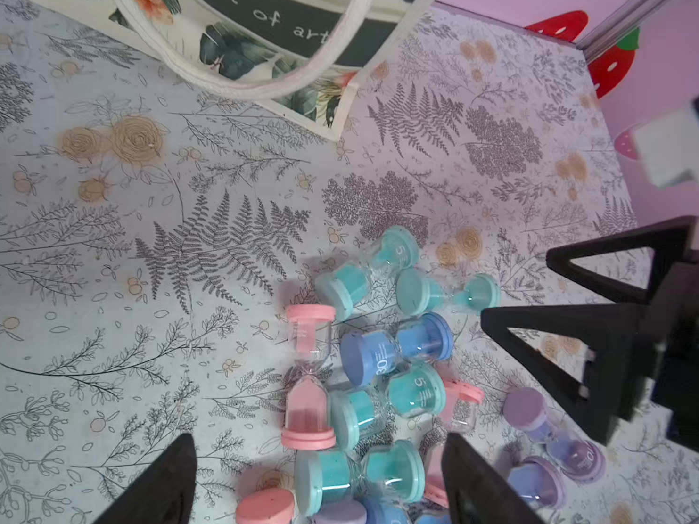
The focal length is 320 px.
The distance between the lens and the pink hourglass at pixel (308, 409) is 24.3cm.
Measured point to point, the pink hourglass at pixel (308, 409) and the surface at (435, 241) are 22.3cm apart.
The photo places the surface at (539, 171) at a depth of 48.2cm.
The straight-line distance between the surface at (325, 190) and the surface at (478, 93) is 29.1cm.
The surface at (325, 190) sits 32.6cm from the camera.
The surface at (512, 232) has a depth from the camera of 42.7cm.
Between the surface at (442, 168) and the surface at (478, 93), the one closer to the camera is the surface at (442, 168).
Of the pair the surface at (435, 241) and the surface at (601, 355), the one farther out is the surface at (435, 241).
